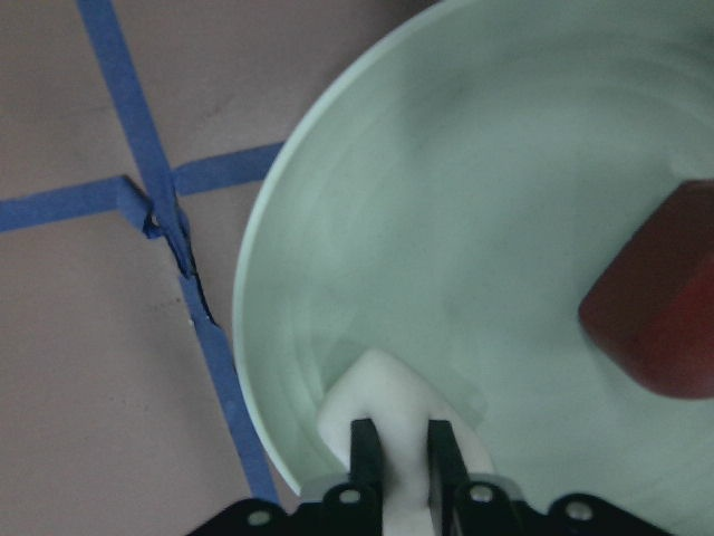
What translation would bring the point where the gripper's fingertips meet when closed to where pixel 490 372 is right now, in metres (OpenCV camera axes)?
(0.032, -0.022, 0.018)

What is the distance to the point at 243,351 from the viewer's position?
15.1cm

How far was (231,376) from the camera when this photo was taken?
187 mm

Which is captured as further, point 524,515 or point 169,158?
point 169,158

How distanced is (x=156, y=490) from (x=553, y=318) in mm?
164

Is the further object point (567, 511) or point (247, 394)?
point (247, 394)

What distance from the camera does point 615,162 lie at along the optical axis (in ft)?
0.503

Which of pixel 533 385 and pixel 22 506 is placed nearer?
pixel 533 385

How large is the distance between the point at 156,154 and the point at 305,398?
0.298 ft

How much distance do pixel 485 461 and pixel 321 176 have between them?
0.106m

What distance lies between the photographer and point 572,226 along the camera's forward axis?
0.160m

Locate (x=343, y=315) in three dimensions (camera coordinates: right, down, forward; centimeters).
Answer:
(-0.6, 1.5, 17.0)

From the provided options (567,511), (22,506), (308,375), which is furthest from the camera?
(22,506)

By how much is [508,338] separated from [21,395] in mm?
177

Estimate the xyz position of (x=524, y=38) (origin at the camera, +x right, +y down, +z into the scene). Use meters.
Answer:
(0.043, -0.060, 0.134)

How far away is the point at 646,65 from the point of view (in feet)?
0.459

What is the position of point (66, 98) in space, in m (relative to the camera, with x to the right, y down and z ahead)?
(-0.088, -0.052, 0.155)

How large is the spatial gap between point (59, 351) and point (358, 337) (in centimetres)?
10.8

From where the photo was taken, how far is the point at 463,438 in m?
0.165

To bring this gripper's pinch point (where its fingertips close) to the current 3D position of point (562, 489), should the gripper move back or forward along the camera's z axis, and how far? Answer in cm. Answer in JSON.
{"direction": "forward", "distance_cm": 3.2}

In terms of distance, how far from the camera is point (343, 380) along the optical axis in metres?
0.167

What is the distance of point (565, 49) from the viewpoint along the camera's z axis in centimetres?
13.8

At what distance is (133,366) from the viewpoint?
18.6 centimetres

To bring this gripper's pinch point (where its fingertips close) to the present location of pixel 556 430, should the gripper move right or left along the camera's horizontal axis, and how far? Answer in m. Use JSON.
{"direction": "right", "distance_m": 0.058}

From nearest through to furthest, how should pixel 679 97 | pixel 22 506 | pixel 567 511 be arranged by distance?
pixel 567 511 → pixel 679 97 → pixel 22 506

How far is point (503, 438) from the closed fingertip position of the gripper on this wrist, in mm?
47

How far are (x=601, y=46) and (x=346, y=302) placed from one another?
0.103 meters
